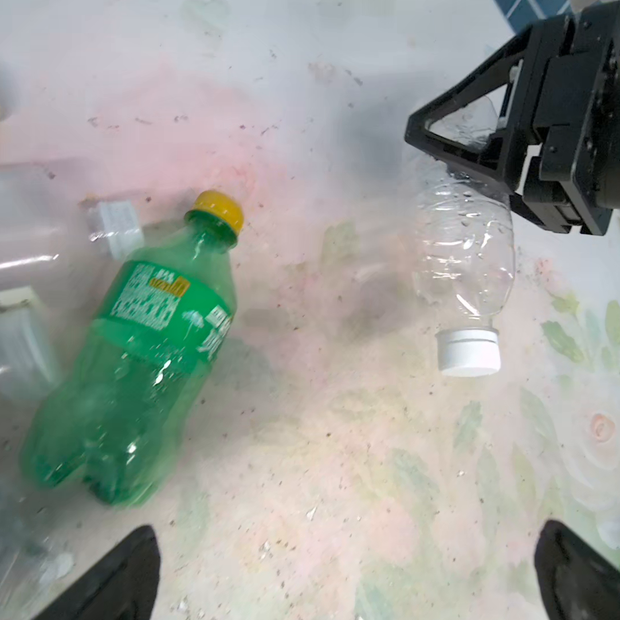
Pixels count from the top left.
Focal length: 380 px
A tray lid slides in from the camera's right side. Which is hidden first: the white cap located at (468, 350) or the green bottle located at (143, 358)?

the white cap

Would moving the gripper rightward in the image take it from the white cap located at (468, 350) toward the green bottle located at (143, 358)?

no

